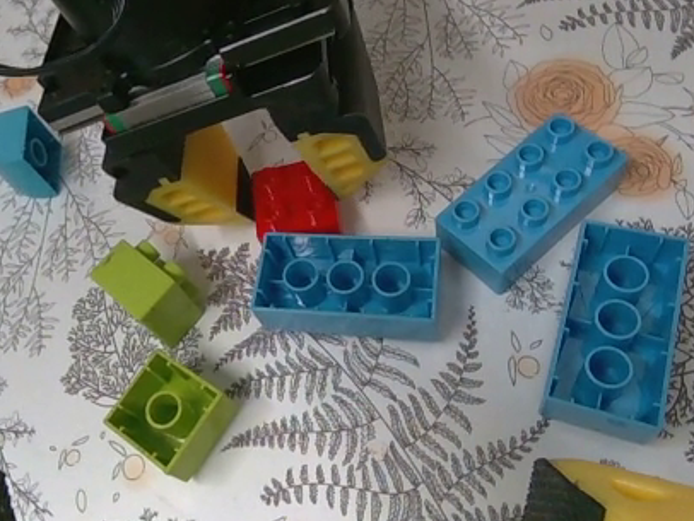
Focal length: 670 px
Moving a pointer rightward across the image, is the lime green brick at (171, 414) reached after the small blue brick at (532, 199)?
a: yes
b: no
b
If you covered the half of the photo that does show the lime green brick at (171, 414), which half would stay visible, right or left?
a: right
b: left
a
If the gripper must move away from the small blue brick at (532, 199), should it shift left or right in this view?
a: left
b: right
a
Would a line sliding down from the top of the photo reach the lime green brick at (171, 414) before the small blue brick at (532, 199)?
a: yes
b: no
b
